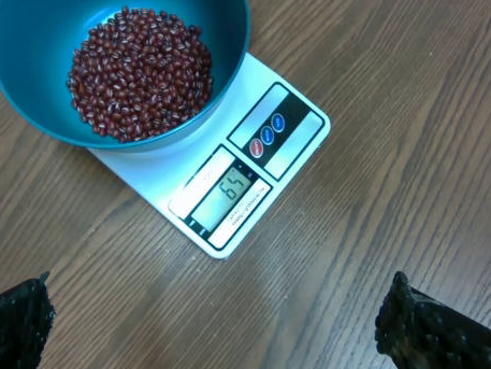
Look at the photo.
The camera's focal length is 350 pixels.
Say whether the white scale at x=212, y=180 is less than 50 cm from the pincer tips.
yes

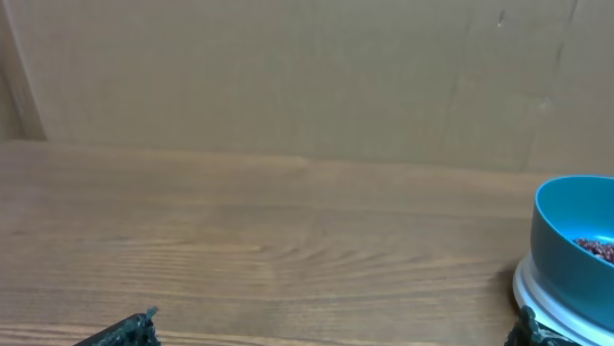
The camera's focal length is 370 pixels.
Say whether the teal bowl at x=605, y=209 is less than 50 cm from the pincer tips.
yes

